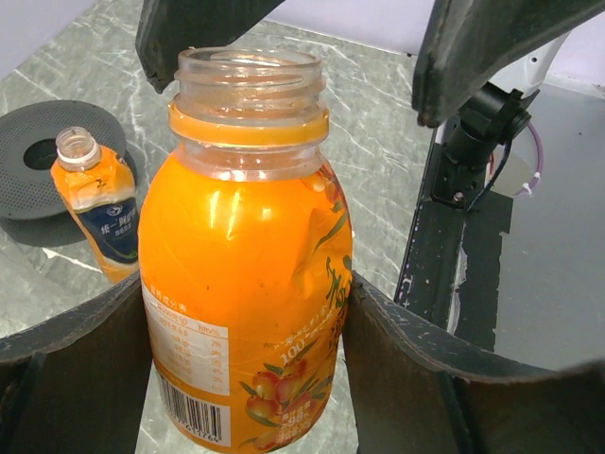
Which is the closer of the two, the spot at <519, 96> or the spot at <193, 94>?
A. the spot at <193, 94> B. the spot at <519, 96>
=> A. the spot at <193, 94>
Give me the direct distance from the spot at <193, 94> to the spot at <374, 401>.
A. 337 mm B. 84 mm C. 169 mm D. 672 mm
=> B. 84 mm
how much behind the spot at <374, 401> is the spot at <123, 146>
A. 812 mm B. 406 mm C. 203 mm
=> B. 406 mm
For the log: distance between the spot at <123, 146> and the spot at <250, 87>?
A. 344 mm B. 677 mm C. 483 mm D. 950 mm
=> C. 483 mm
